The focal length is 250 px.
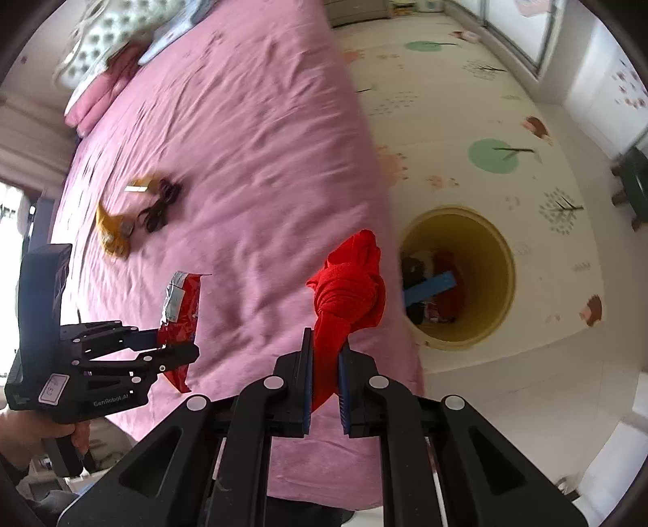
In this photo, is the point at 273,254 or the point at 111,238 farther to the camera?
the point at 111,238

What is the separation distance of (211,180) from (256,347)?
25.3 centimetres

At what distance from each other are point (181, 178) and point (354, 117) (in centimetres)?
30.3

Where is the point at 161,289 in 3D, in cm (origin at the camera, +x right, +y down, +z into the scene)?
(-25.3, 2.7, 33.3)

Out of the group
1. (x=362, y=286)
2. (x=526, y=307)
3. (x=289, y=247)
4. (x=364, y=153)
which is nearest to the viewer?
(x=362, y=286)

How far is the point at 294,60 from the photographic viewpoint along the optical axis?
1.093 ft

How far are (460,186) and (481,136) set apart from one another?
0.867 feet

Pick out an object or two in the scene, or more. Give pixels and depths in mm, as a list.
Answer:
- yellow bin (498, 260): 450 mm
- orange pouch (114, 233): 353 mm
- knotted red cloth (348, 296): 118 mm
- patterned floor mat (506, 122): 653 mm
- bedspread (243, 142): 327 mm
- small orange packet (142, 187): 370 mm

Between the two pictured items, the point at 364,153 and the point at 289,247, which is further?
the point at 364,153

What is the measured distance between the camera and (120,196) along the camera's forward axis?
457 mm

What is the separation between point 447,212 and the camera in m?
0.46

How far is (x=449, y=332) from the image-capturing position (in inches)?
21.19

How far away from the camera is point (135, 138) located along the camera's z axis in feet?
1.61

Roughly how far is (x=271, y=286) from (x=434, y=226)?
42.6 cm

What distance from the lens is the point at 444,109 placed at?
2.435 ft

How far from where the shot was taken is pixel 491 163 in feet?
2.20

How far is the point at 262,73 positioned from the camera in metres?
0.35

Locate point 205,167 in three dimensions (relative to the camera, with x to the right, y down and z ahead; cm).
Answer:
(-18.8, -16.9, 34.4)
